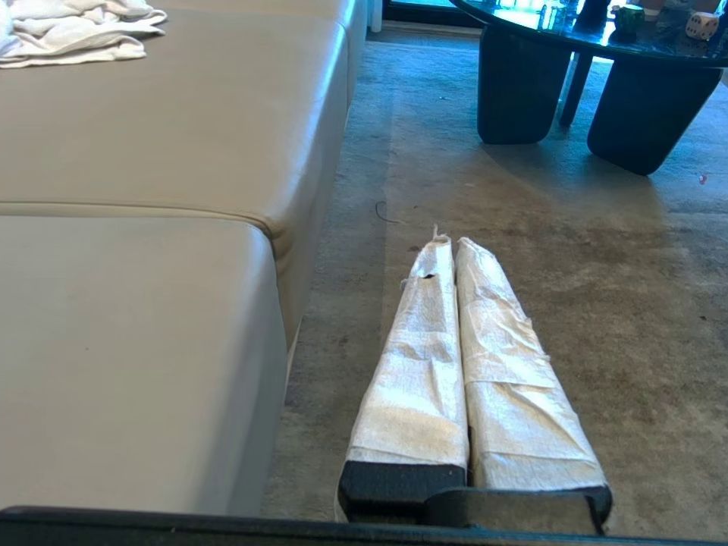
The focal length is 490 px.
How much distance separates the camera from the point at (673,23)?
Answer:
About 1187 millimetres
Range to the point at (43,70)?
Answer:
About 784 millimetres
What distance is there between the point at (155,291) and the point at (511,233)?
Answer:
About 981 millimetres
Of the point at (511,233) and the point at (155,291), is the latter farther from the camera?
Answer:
No
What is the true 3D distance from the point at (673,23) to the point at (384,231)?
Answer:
About 908 millimetres
